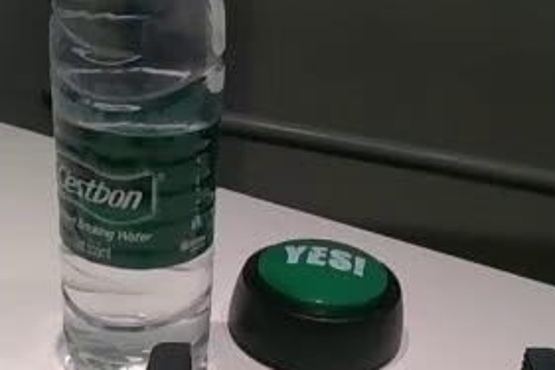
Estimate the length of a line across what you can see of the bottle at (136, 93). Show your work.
Actual span ≈ 5.8 cm
Edge pixels: (54, 93), (220, 93)
Apparent span = 220 − 54 = 166 px
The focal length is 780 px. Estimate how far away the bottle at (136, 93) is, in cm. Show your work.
Depth = focal length × actual span ÷ apparent span = 780 × 5.8 ÷ 166 = 27.3 cm
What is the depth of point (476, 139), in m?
0.913
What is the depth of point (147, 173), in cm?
27.7
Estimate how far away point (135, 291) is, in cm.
30.0
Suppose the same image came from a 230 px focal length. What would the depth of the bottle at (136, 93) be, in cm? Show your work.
Depth = focal length × actual span ÷ apparent span = 230 × 5.8 ÷ 166 = 8.0 cm
